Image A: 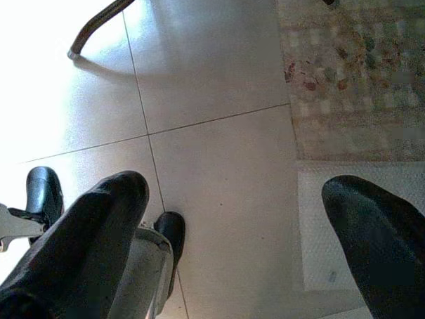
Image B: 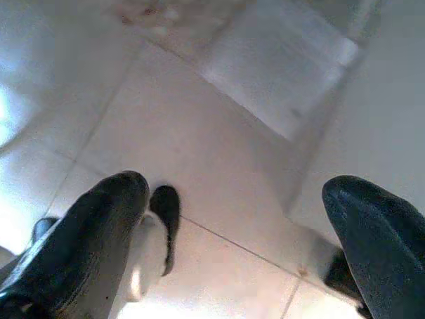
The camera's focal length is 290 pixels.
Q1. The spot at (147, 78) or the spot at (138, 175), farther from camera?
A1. the spot at (147, 78)

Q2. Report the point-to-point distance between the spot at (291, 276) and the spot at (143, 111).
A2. around 52.9 centimetres

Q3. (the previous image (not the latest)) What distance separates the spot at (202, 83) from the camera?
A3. around 64.5 centimetres

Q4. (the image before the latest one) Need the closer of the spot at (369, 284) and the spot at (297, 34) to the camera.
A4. the spot at (369, 284)

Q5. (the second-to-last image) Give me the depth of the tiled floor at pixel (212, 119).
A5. around 64.5 centimetres

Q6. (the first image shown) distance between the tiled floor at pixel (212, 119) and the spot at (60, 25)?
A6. around 41.0 centimetres

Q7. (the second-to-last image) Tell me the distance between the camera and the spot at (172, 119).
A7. around 64.0 centimetres

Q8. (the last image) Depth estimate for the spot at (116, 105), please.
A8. around 66.2 centimetres

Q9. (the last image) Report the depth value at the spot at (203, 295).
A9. around 65.3 centimetres

